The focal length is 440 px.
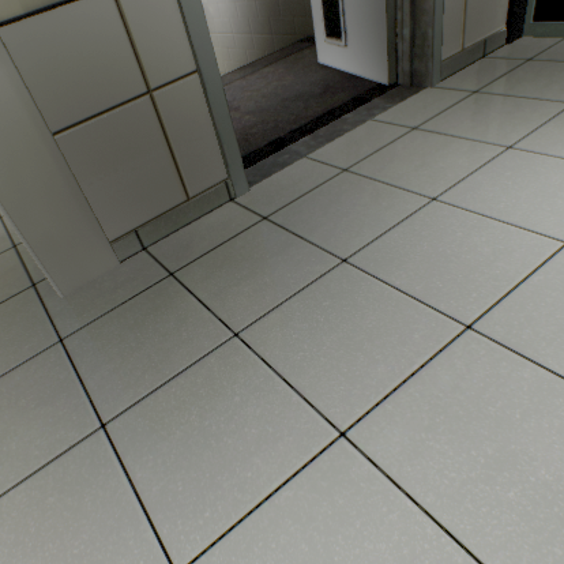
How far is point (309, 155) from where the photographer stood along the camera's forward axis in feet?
7.80

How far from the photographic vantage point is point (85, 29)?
58.6 inches

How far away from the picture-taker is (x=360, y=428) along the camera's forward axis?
3.72 feet

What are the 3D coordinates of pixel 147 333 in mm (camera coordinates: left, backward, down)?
(494, -1545, 187)

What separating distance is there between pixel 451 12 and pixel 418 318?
213 centimetres

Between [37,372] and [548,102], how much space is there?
2.62m

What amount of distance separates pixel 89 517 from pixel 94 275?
1.07m

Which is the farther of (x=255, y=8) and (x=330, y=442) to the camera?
(x=255, y=8)

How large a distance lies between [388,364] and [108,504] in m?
0.84

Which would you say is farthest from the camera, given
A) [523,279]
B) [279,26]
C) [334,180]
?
[279,26]

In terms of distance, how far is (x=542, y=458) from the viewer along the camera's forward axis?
1016 millimetres

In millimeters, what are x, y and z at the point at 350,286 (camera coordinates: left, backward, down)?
(-230, -1542, 18)

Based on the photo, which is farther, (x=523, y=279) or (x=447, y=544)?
(x=523, y=279)

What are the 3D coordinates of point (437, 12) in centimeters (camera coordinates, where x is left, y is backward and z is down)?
(-84, -251, -148)

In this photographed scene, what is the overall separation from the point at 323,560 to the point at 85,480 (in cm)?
66

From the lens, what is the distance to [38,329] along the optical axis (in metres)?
1.68

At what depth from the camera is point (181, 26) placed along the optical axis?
170cm

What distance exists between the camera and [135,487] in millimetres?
1105

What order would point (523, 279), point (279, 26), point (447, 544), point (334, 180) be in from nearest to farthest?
1. point (447, 544)
2. point (523, 279)
3. point (334, 180)
4. point (279, 26)

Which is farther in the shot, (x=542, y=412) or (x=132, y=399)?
(x=132, y=399)

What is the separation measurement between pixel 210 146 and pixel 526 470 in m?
1.67

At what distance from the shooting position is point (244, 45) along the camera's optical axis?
5.29 meters

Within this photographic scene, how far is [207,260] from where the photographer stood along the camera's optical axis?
1.82 m
